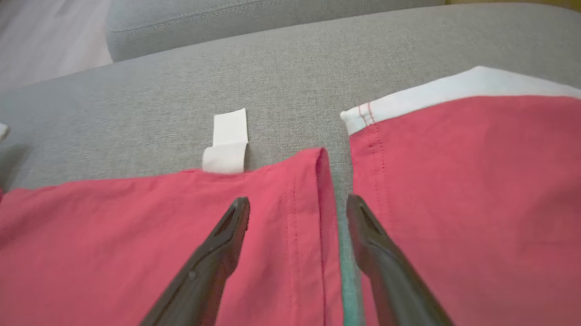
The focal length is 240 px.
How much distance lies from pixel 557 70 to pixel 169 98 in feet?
0.982

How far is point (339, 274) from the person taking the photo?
4.59 inches

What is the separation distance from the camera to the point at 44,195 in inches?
6.12

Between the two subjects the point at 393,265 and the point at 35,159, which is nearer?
the point at 393,265

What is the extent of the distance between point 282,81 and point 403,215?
0.451 feet

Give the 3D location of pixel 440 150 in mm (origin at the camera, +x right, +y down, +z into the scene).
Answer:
(67, -6, 106)

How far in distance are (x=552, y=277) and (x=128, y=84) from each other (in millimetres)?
317

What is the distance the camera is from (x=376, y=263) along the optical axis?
0.071 metres

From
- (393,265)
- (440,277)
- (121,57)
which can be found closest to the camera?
(393,265)

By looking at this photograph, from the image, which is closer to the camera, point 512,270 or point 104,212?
point 512,270

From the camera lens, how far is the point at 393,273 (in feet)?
0.212

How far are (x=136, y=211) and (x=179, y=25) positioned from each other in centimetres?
32.0

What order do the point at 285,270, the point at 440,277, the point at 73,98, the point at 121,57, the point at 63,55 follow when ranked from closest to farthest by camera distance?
the point at 440,277 < the point at 285,270 < the point at 73,98 < the point at 121,57 < the point at 63,55

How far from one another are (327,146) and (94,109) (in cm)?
21.7

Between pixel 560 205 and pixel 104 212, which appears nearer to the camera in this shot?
pixel 560 205

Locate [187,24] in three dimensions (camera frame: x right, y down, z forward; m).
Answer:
(-0.148, -0.200, 0.361)

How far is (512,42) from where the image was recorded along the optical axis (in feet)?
0.618

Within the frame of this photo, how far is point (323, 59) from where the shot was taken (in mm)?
203

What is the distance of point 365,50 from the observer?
0.202 metres

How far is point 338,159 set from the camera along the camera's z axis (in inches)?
5.94

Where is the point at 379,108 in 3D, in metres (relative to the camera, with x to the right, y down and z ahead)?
(0.047, -0.029, 0.128)

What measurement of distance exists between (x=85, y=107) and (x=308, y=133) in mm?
216

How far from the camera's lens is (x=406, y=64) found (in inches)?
7.30
